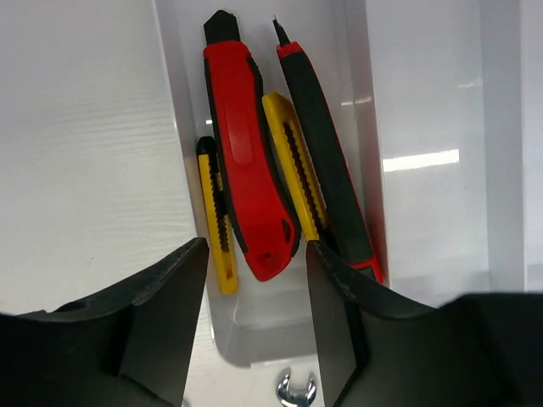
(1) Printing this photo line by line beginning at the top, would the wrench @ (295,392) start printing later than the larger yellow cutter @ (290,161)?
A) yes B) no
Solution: A)
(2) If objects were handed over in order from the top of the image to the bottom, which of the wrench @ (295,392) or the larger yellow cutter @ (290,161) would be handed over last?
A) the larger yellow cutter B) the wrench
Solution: B)
